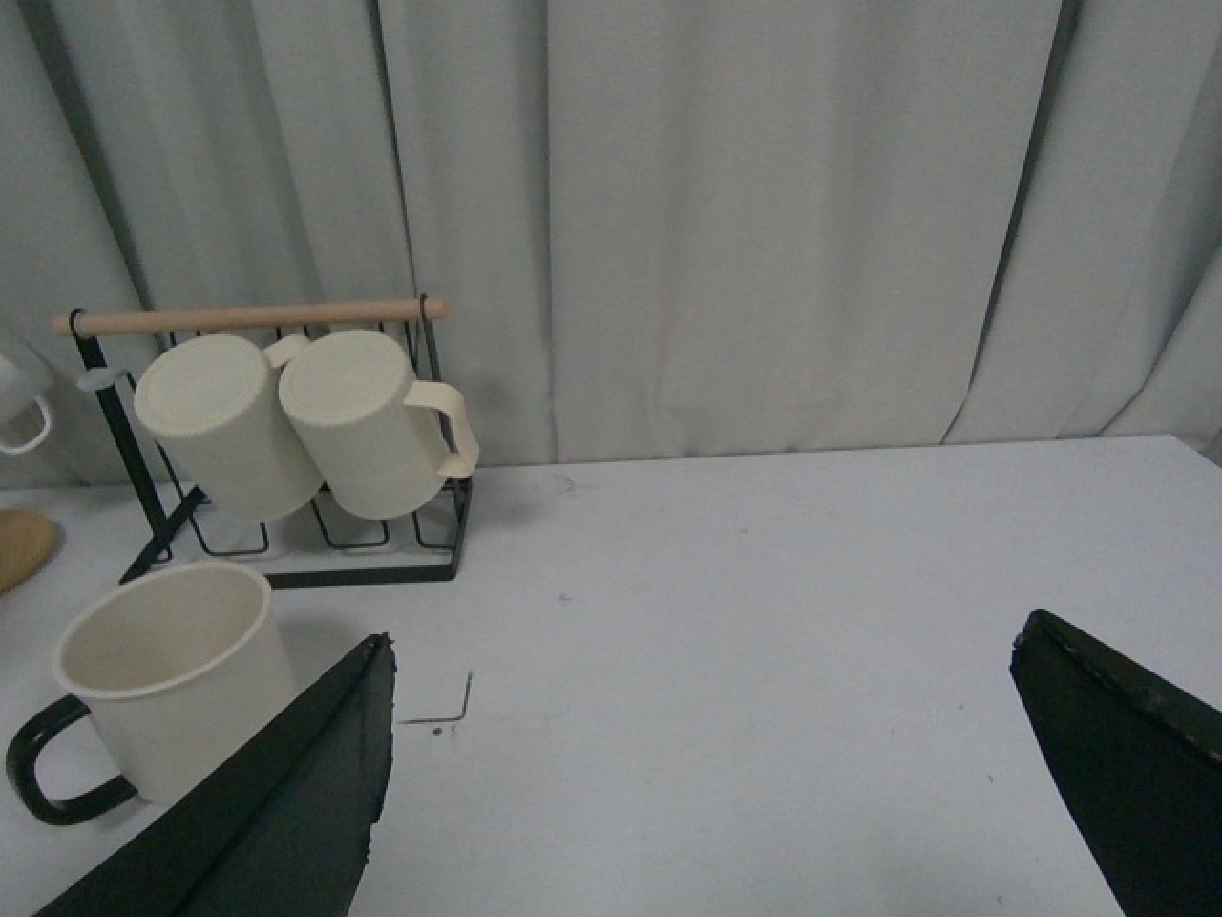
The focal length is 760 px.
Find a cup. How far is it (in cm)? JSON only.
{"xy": [354, 400], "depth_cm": 42.2}
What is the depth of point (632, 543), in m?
0.56
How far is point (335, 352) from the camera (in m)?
0.44
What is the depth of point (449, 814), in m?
0.37
